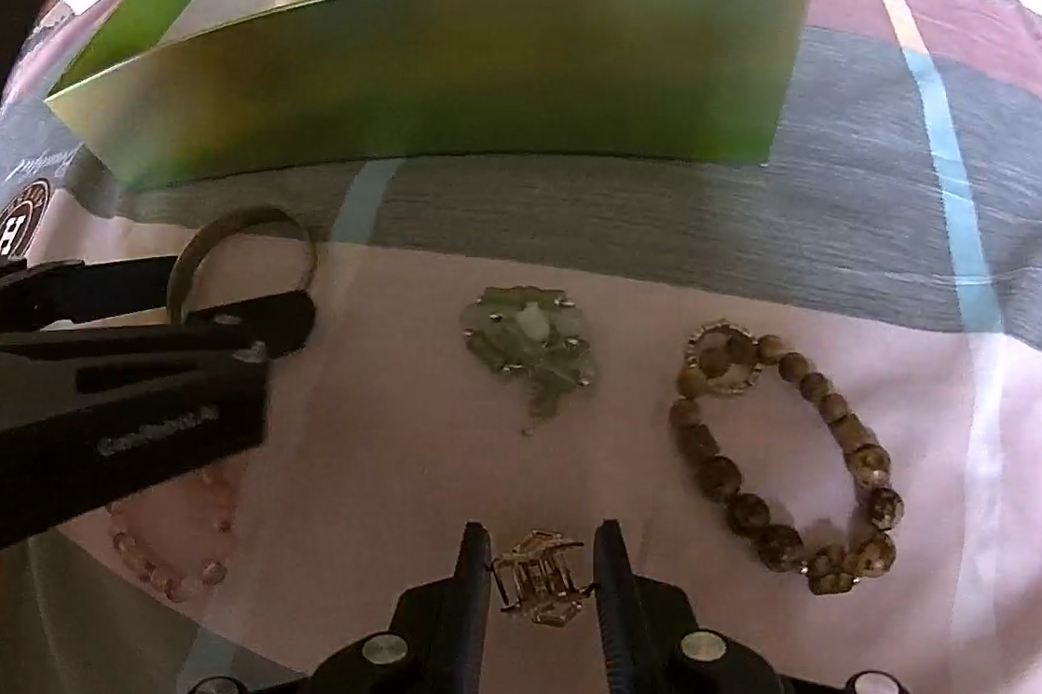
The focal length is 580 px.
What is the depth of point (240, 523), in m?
0.15
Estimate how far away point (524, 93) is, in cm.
15.6
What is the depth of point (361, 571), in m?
0.14
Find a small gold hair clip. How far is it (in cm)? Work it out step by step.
Position in the image: (539, 578)
Edge pixels: (531, 531), (553, 626)
Size in pixels = sqrt((553 - 531)^2 + (626 - 531)^2) = 98 px
Physical size: about 2.2 cm
Distance from the camera = focal length * physical size / size in pixels = 580 * 2.2 / 98 = 13.0 cm
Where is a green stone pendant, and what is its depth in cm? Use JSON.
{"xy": [531, 341], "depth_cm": 15.3}
